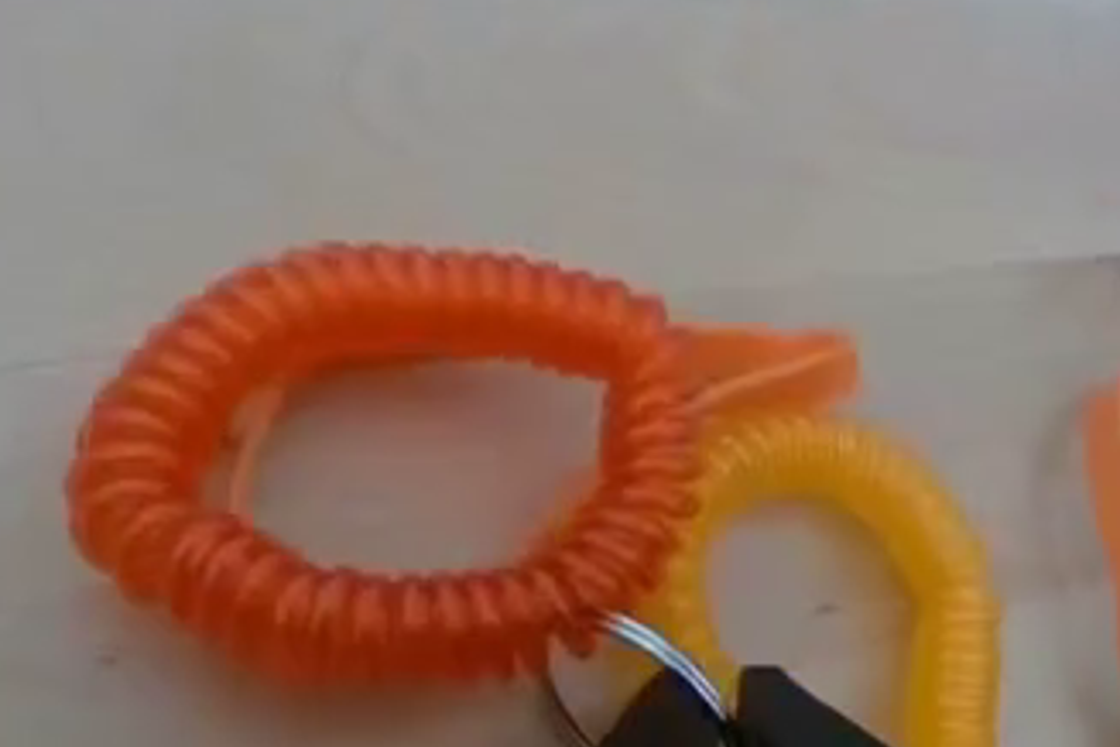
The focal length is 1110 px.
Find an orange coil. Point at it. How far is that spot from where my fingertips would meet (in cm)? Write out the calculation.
Where the fingertips would meet: at (721, 705), depth ≈ 11.0 cm
Orange coil: at (340, 306), depth ≈ 10.3 cm
Forward = object depth - fingertip depth = 10.3 - 11.0 = -0.7 cm
Right of the fingertips ≈ -3.6 cm
Down from the fingertips ≈ -3.8 cm
Total distance = √(forward² + right² + down²) = √((-0.7)² + (-3.6)² + (-3.8)²) = 5.3 cm
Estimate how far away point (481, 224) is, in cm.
12.5
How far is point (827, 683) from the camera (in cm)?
12.2
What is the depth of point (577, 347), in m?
0.111
